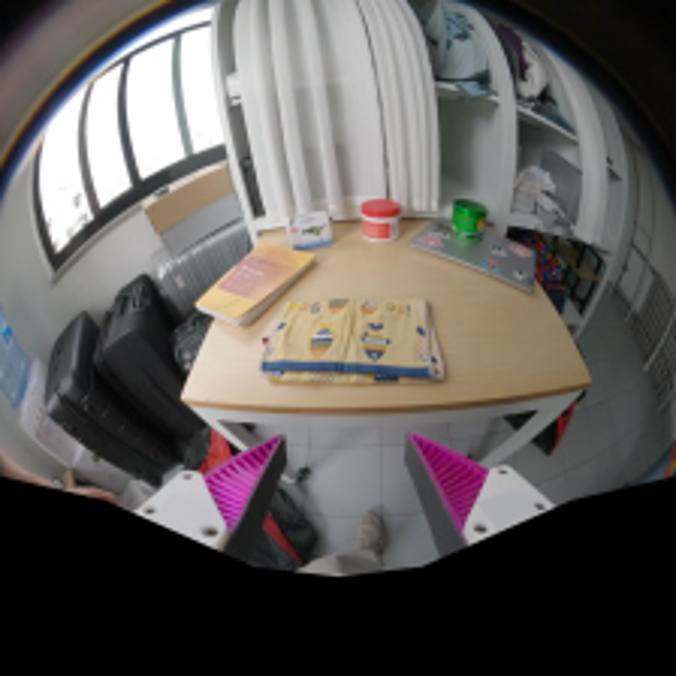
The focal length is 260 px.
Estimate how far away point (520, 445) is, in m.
0.513
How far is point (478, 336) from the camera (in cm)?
39.1
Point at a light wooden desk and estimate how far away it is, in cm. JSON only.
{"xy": [499, 357], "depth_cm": 35.8}
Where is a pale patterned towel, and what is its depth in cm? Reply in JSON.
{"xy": [354, 339], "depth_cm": 40.8}
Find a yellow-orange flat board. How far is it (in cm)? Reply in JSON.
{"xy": [255, 282], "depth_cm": 52.2}
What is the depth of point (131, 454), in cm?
71.5
